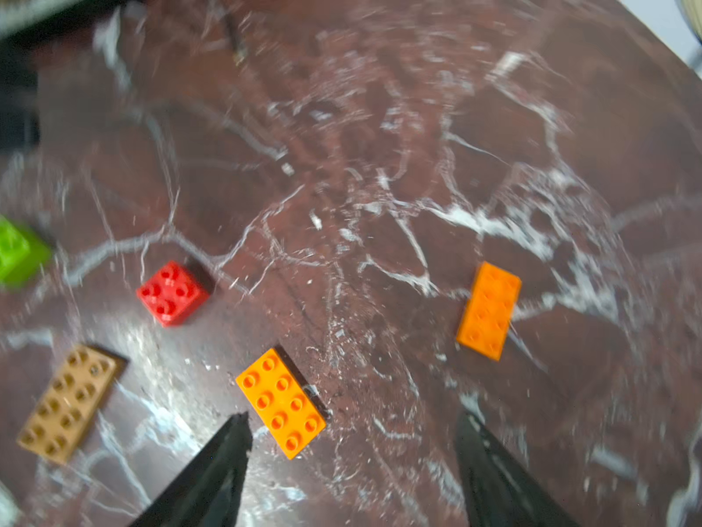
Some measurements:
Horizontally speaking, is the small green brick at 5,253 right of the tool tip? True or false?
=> False
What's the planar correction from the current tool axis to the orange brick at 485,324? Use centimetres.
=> Right: 10.2 centimetres / down: 5.7 centimetres
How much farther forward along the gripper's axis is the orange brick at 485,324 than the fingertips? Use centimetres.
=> 12.2 centimetres
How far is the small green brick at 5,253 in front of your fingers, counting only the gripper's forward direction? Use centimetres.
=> 12.9 centimetres
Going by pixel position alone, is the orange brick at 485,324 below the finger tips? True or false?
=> False
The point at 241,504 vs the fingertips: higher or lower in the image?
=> Lower
